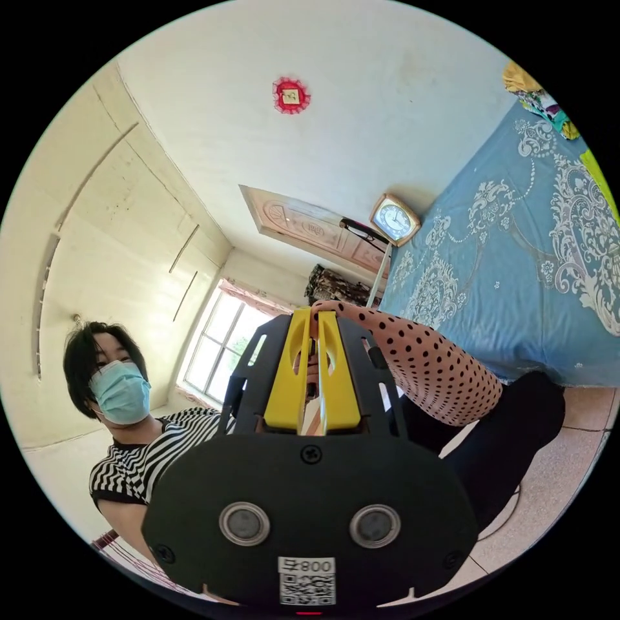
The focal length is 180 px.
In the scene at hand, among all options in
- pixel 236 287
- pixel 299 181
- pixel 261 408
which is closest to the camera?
pixel 261 408

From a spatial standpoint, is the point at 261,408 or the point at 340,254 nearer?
the point at 261,408

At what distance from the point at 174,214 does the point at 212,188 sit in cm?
81.6

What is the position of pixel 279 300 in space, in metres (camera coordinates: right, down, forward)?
(-0.773, -0.361, 4.160)

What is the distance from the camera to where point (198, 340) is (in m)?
4.27

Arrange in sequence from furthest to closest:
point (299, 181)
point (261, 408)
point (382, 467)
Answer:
point (299, 181) → point (261, 408) → point (382, 467)

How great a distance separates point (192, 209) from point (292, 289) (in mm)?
2722

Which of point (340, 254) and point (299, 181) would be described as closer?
point (299, 181)

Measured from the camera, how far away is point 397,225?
59.91 inches

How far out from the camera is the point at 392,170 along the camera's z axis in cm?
107.4

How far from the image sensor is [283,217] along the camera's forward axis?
8.344ft

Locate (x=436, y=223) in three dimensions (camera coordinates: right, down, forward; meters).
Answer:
(0.901, -0.666, 1.026)

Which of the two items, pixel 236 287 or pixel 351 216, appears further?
pixel 236 287

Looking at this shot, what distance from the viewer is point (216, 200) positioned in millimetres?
2419

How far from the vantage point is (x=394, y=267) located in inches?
65.19

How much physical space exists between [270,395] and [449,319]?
2.821ft

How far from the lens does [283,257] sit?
12.492ft

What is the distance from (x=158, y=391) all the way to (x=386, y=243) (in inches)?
229.09

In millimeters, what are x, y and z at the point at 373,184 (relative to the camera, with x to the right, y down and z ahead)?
(543, -1167, 1306)

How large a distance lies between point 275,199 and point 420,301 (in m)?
2.19

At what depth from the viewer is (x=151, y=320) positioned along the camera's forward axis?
2707 millimetres

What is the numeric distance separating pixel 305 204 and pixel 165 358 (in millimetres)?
4492

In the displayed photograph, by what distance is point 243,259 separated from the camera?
424.7 centimetres
